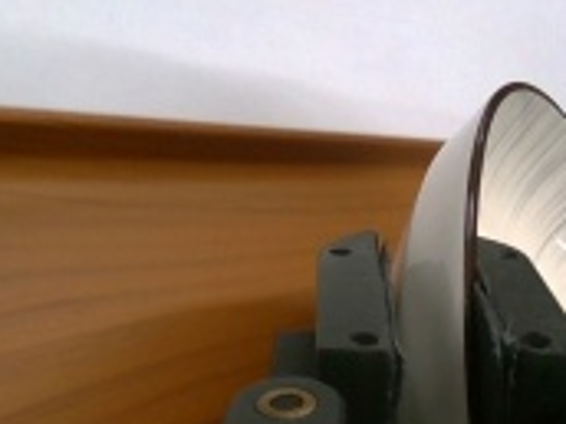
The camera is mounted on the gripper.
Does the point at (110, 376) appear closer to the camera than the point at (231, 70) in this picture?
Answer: Yes.
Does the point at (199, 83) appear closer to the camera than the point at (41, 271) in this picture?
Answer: No.
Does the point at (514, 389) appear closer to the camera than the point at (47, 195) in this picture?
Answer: Yes.
